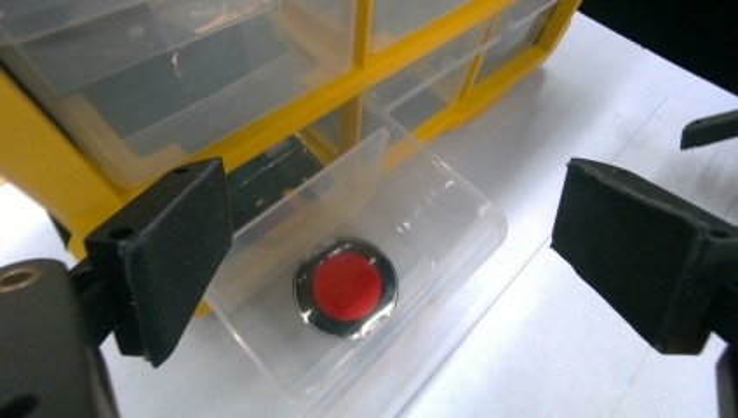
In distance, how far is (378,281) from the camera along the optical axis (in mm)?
222

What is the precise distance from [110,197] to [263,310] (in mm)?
137

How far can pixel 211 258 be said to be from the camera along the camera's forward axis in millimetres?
86

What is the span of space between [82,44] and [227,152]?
0.060 m

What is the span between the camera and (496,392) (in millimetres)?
228

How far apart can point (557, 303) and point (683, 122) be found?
0.831 ft

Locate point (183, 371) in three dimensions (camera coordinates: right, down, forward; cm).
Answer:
(-10.8, 9.5, 21.9)

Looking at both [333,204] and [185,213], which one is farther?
[333,204]

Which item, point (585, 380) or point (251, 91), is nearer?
point (251, 91)

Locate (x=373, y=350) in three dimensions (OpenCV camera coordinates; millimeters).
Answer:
(3, 87, 233)

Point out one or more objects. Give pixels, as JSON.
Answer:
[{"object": "clear drawer", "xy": [383, 288]}]

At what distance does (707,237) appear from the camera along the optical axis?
6.1cm

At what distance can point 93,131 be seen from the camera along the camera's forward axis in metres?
0.114

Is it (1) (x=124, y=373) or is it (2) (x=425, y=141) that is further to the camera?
(2) (x=425, y=141)

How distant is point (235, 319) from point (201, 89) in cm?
15.4

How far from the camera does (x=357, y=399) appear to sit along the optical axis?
219 mm

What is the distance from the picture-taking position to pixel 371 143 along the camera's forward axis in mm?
189

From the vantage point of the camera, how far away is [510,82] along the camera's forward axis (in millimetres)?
342
